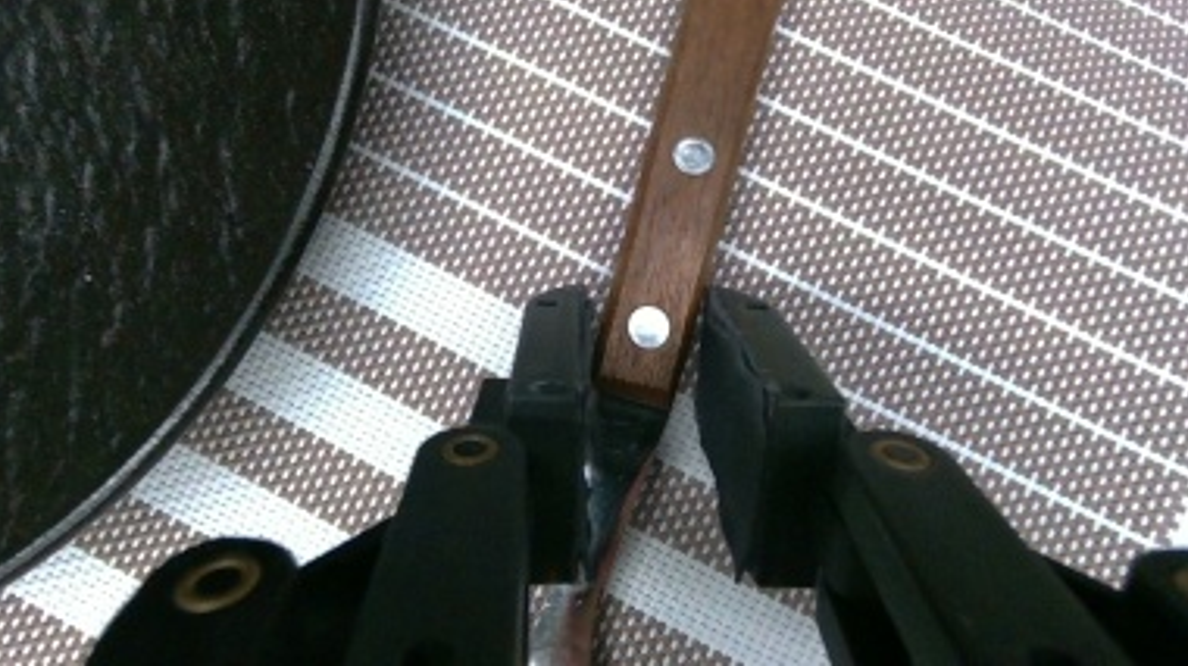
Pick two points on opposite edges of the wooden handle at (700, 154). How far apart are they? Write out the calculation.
Physical span ≈ 1.2 cm
Endpoints: (651, 141), (738, 165)
Span in pixels = √((738 − 651)² + (165 − 141)²) = 90 px
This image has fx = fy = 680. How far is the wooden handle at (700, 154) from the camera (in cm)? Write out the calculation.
Depth = focal length × physical span ÷ span in pixels = 680 × 1.2 ÷ 90 = 9.1 cm
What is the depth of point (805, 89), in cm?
11.5
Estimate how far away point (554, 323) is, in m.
0.09
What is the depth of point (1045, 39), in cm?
11.5
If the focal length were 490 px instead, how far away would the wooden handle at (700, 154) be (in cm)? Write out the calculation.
Depth = focal length × physical span ÷ span in pixels = 490 × 1.2 ÷ 90 = 6.5 cm
